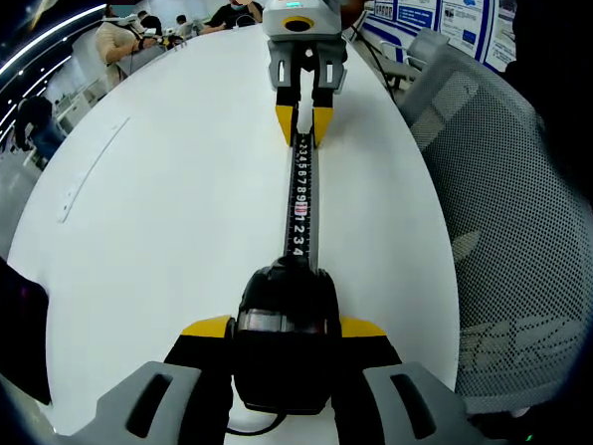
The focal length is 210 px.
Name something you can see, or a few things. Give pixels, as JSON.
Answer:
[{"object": "tape measure", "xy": [287, 361]}]

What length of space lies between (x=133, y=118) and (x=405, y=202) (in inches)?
22.54

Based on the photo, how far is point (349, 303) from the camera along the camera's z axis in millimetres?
161

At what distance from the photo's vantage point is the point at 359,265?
176 mm

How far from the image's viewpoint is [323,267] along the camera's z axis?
0.177 metres

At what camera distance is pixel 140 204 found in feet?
0.712

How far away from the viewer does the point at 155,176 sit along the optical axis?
238 millimetres

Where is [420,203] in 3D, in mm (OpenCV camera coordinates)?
(137, -21, 204)

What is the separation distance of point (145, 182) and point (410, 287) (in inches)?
13.35

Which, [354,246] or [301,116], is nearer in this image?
[354,246]

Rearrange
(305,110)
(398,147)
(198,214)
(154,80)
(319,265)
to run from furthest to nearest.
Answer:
(154,80) → (305,110) → (398,147) → (198,214) → (319,265)

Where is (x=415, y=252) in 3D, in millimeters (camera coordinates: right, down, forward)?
(115, 29, 179)

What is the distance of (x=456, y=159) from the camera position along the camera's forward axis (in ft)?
0.668

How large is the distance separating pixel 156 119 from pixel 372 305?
0.472 metres

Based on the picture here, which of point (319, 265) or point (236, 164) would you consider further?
point (236, 164)

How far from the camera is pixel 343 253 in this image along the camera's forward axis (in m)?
0.182

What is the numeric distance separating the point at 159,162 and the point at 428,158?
389 mm

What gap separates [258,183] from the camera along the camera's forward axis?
223 millimetres
